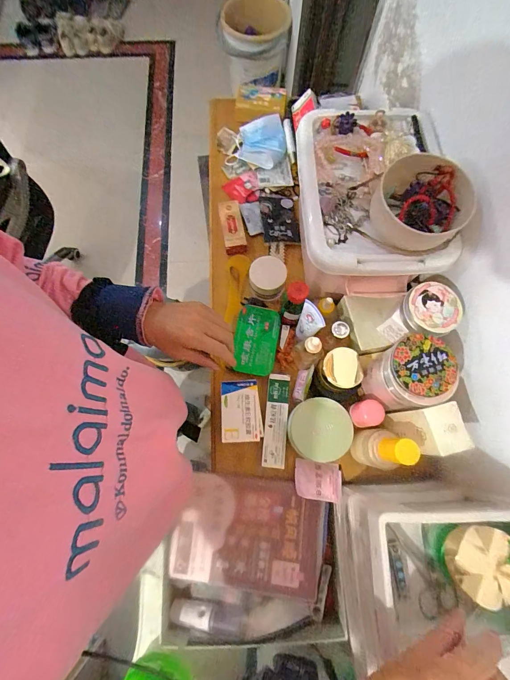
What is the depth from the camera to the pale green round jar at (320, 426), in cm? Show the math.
Opposite edges: (287, 430), (354, 430)
Real size across the line of sight ≈ 9.5 cm
Apparent size = 354 − 287 = 67 px
Focal length ≈ 320 px
Distance from the camera = focal length × real size ÷ apparent size = 320 × 9.5 ÷ 67 = 45.4 cm
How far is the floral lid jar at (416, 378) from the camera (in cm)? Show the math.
Opposite edges: (363, 378), (459, 378)
Real size across the line of sight ≈ 12.4 cm
Apparent size = 459 − 363 = 96 px
Distance from the camera = focal length × real size ÷ apparent size = 320 × 12.4 ÷ 96 = 41.3 cm
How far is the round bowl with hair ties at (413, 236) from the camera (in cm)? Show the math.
Opposite edges: (370, 202), (476, 202)
Real size across the line of sight ≈ 13.1 cm
Apparent size = 476 − 370 = 106 px
Distance from the camera = focal length × real size ÷ apparent size = 320 × 13.1 ÷ 106 = 39.5 cm
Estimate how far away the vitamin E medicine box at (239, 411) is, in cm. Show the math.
Opposite edges: (241, 380), (241, 443)
Real size across the line of sight ≈ 9.2 cm
Apparent size = 443 − 380 = 63 px
Distance from the camera = focal length × real size ÷ apparent size = 320 × 9.2 ÷ 63 = 46.7 cm
